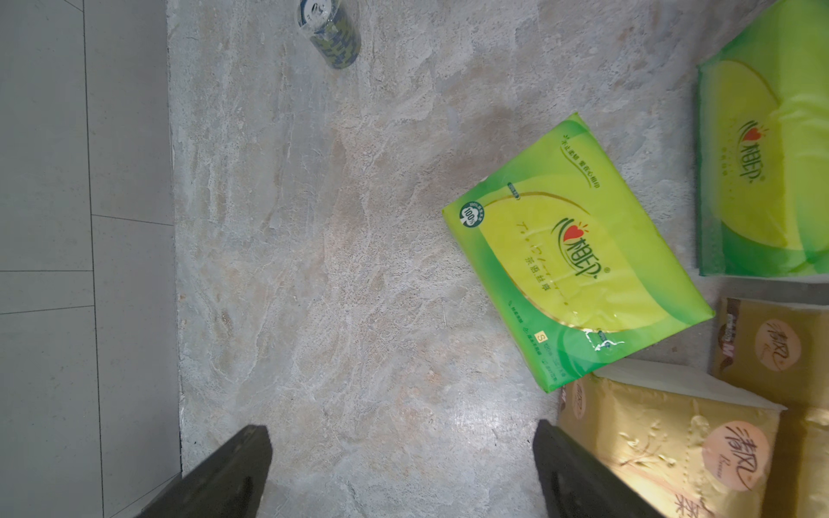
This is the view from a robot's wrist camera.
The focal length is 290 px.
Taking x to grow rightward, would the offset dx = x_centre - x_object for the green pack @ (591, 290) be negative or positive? negative
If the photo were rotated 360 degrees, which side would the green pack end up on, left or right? right
